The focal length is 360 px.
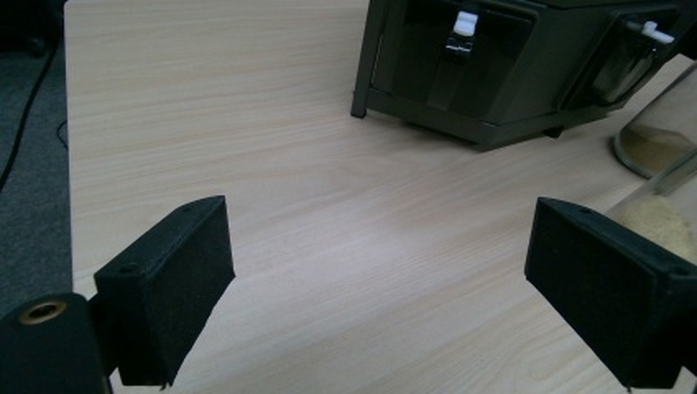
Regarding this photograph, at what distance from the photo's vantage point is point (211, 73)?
329 millimetres

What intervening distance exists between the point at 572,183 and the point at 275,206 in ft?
0.808

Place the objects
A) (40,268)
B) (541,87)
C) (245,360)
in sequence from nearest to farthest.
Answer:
(245,360)
(541,87)
(40,268)

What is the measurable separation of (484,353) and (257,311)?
0.402ft

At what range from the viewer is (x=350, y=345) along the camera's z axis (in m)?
0.183

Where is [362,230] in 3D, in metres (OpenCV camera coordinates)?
(0.009, 0.021, 0.229)

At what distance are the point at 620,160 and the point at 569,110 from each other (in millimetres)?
75

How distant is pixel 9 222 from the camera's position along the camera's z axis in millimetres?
1018

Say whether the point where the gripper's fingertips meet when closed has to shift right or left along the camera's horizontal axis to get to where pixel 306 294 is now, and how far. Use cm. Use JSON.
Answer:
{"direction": "left", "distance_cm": 3.3}

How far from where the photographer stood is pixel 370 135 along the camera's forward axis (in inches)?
11.62

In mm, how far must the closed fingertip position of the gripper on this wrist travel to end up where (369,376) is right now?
101

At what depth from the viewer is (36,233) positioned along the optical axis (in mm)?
1007

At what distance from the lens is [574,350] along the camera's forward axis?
19.7 centimetres

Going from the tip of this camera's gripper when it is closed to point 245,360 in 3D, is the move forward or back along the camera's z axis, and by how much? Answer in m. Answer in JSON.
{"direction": "forward", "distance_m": 0.058}

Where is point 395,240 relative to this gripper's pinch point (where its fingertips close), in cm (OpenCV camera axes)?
(2.0, 2.0, 11.5)

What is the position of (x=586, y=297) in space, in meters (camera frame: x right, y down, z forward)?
(0.053, 0.022, 0.079)

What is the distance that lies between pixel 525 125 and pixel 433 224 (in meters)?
0.135

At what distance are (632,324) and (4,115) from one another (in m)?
1.833

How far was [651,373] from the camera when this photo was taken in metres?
0.067

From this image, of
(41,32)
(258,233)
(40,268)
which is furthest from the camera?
(41,32)

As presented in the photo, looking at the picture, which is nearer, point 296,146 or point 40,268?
point 296,146

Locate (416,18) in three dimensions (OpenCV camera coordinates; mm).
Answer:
(47, -123, 244)

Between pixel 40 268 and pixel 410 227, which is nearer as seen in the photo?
pixel 410 227

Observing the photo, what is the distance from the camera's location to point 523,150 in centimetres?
31.9

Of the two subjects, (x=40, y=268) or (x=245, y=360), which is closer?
(x=245, y=360)

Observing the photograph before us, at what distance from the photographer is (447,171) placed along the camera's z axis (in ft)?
0.922

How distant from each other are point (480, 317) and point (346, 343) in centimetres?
8.0
